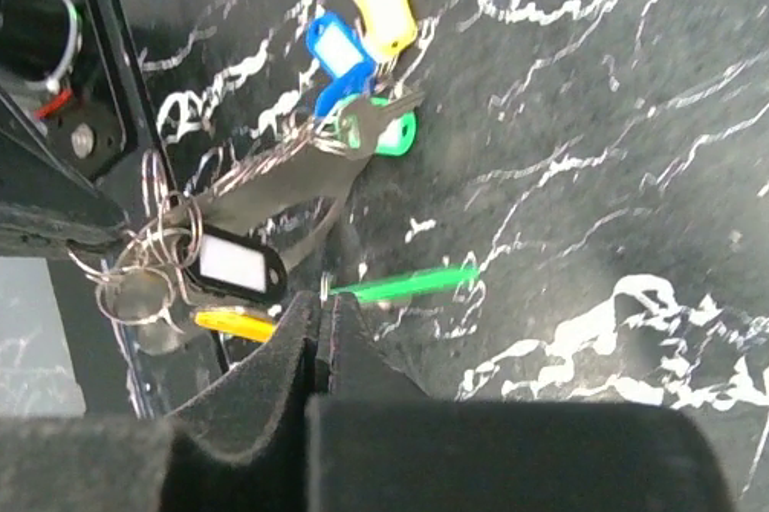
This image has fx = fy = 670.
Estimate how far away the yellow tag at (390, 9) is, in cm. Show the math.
Real size ≈ 2.3 cm
Edges: (362, 19), (409, 4)
Size in the image = √((409 - 362)² + (19 - 4)²) = 49 px
Depth = focal length · real size / size in the image = 670 · 2.3 / 49 = 31.4 cm
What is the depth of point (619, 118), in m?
0.254
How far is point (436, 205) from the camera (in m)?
0.293
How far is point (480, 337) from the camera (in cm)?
27.8
